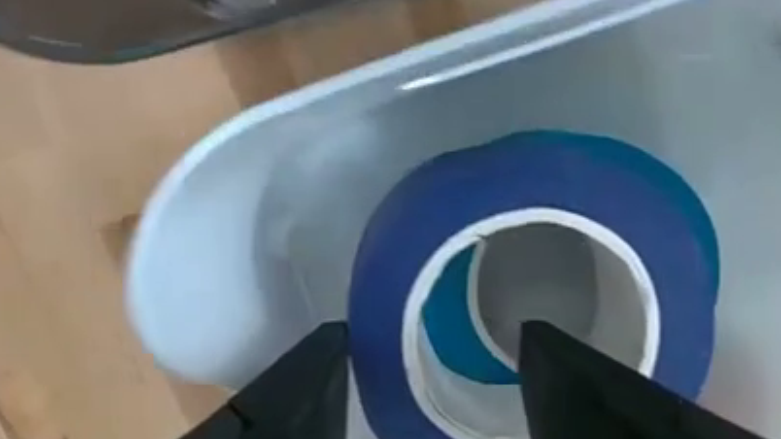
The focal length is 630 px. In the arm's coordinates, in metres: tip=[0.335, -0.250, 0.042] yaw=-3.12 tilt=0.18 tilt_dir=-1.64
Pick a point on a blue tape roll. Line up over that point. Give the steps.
Blue tape roll: pixel (391, 303)
Going straight down, the gripper lands at: (439, 337)
Gap right in the picture ≈ -0.009 m
Gap up in the picture ≈ 0.009 m
Picture right, in the arm's axes = (cos(yaw), sin(yaw)) = (cos(-3.12), sin(-3.12)) = (-1.000, -0.022)
Picture up, in the arm's axes = (-sin(yaw), cos(yaw)) = (0.022, -1.000)
Move = gap right × picture right + gap up × picture up = -0.009 × (-1.000, -0.022) + 0.009 × (0.022, -1.000) = (0.009, -0.009) m
Target = tip + move = (0.335, -0.250) + (0.009, -0.009) = (0.344, -0.259) m
Length of the move = √(0.009² + (-0.009)²) = 0.013 m
Lined up before the move (within 0.02 m)? 0.013 < 0.02, so yes
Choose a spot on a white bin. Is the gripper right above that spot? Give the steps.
White bin: pixel (193, 257)
Going straight down, the gripper lands at: (439, 337)
Gap right in the picture ≈ -0.036 m
Gap up in the picture ≈ 0.020 m
Picture right, in the arm's axes = (cos(yaw), sin(yaw)) = (cos(-3.12), sin(-3.12)) = (-1.000, -0.022)
Picture up, in the arm's axes = (-sin(yaw), cos(yaw)) = (0.022, -1.000)
Move = gap right × picture right + gap up × picture up = -0.036 × (-1.000, -0.022) + 0.020 × (0.022, -1.000) = (0.036, -0.019) m
Target = tip + move = (0.335, -0.250) + (0.036, -0.019) = (0.371, -0.269) m
Length of the move = √(0.036² + (-0.019)²) = 0.041 m
Lined up (within 0.02 m)? 0.041 ≥ 0.02, so no
